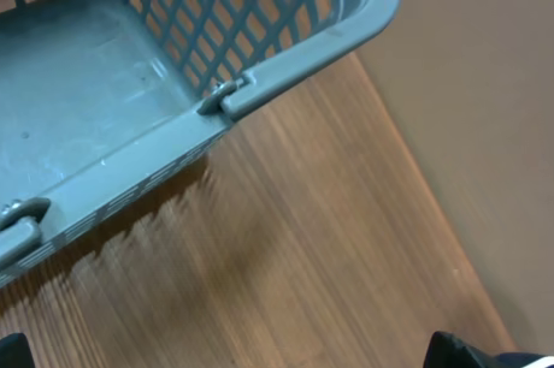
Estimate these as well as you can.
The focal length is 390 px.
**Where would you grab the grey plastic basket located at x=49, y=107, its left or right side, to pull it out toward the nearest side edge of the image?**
left

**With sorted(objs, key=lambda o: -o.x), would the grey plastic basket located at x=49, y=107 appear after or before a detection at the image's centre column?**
after

